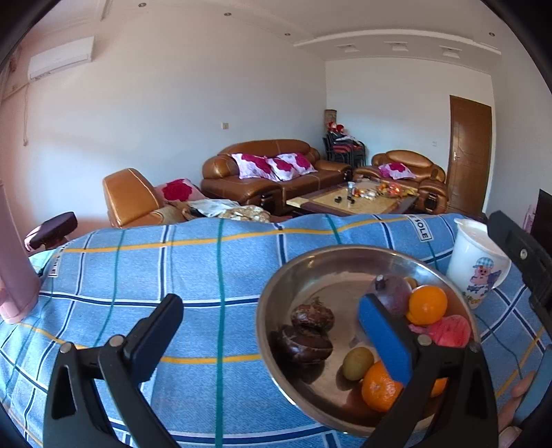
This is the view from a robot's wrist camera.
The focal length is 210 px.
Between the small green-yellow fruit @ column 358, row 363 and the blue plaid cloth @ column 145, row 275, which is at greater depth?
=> the blue plaid cloth
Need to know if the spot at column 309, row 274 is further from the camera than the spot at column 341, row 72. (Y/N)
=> N
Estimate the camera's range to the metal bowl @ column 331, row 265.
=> around 25.2 centimeters
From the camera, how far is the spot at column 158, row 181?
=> around 212.3 centimeters
